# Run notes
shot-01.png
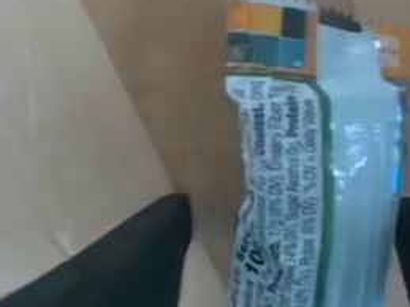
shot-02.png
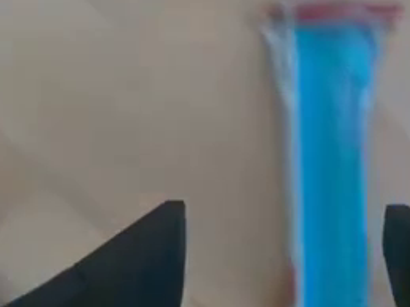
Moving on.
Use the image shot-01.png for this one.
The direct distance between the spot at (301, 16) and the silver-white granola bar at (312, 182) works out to 26 millimeters.
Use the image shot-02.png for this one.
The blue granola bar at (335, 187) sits 164 millimeters from the camera.
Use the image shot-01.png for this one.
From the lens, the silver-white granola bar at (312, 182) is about 80 millimeters away.
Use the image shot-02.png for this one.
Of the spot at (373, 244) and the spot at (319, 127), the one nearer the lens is the spot at (319, 127).
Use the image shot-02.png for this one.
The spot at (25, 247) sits 165 millimeters from the camera.
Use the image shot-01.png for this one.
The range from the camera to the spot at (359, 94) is 80 millimeters.
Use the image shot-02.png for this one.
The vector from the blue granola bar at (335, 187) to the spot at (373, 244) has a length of 37 millimeters.
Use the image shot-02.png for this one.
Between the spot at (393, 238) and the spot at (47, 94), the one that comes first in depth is the spot at (393, 238).
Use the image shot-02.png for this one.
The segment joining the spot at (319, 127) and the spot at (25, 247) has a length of 100 millimeters.
